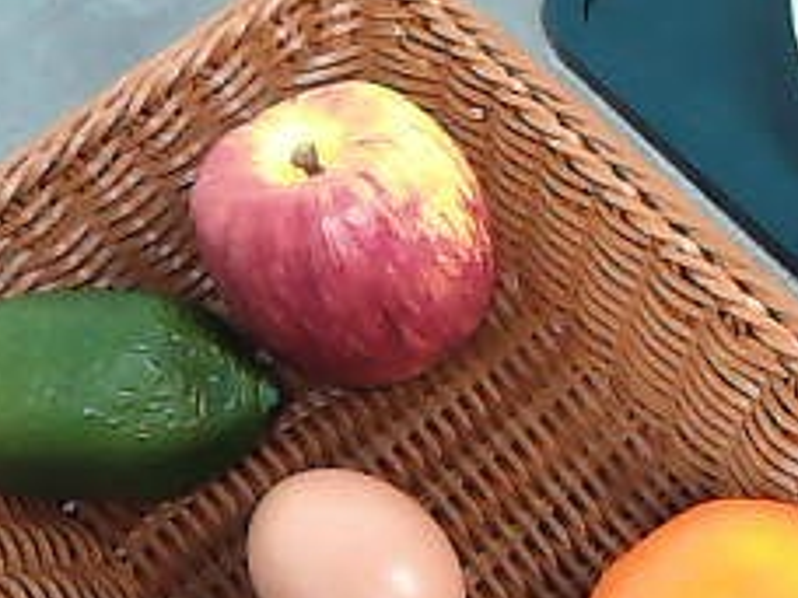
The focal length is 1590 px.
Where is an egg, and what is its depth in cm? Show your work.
Position in the image: (358, 575)
Edge pixels: (250, 575), (460, 575)
Size in pixels = 460 - 250 = 210 px
Real size: about 5.0 cm
Depth = focal length * real size / size in pixels = 1590 * 5.0 / 210 = 37.9 cm
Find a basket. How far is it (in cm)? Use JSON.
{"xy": [645, 379], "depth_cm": 40.9}
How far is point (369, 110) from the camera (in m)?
0.39
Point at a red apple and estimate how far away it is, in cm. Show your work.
Position in the image: (344, 232)
Edge pixels: (281, 103), (415, 372)
Size in pixels = sqrt((415 - 281)^2 + (372 - 103)^2) = 301 px
Real size: about 7.5 cm
Depth = focal length * real size / size in pixels = 1590 * 7.5 / 301 = 39.6 cm
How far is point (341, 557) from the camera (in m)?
0.37
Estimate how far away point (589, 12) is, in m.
0.49
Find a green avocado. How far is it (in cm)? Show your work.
Position in the image: (78, 389)
Edge pixels: (99, 292), (99, 494)
Size in pixels = 494 - 292 = 202 px
Real size: about 5.0 cm
Depth = focal length * real size / size in pixels = 1590 * 5.0 / 202 = 39.4 cm
